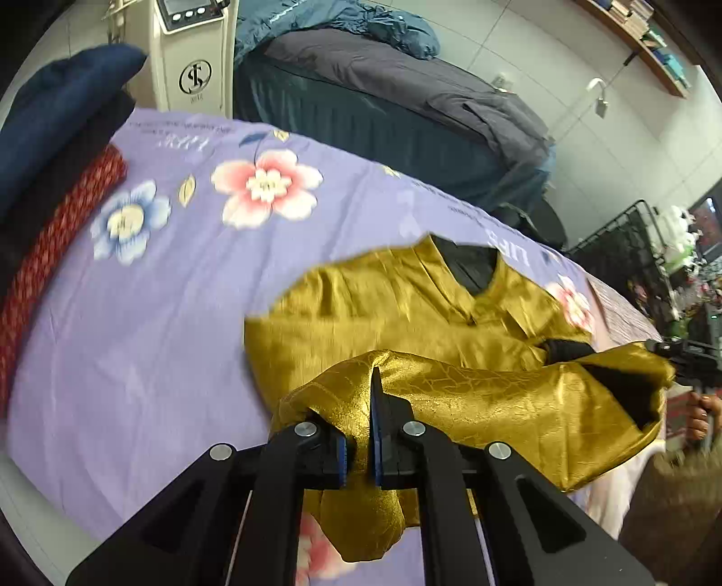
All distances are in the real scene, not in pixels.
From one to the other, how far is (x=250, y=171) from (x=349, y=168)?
6.60 inches

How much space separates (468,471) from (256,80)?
148.3 cm

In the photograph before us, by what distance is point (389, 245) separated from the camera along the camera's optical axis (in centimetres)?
39.2

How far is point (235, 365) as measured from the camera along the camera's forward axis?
0.889 feet

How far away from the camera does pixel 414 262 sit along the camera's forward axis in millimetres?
372

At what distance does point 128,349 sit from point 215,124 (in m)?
0.424

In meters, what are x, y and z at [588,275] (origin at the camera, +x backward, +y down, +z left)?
(-0.538, -0.070, -0.592)

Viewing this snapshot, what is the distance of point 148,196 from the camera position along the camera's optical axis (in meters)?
0.304

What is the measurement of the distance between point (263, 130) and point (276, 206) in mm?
199

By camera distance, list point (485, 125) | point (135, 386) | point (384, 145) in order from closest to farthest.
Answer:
point (135, 386) → point (485, 125) → point (384, 145)

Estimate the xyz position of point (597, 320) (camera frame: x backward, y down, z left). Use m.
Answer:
(-0.484, 0.043, -0.568)

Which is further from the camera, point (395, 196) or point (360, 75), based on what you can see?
point (360, 75)

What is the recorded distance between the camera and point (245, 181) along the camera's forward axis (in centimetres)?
36.2

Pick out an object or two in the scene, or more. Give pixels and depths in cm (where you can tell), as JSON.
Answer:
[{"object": "white machine", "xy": [194, 59]}, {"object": "shiny gold garment", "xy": [406, 316], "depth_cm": 32.8}, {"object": "purple flowered sheet", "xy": [158, 316], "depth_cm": 25.9}]

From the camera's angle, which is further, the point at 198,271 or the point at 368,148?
the point at 368,148

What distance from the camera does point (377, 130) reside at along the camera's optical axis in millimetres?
850

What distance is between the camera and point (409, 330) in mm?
305

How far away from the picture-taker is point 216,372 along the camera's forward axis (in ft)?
0.859
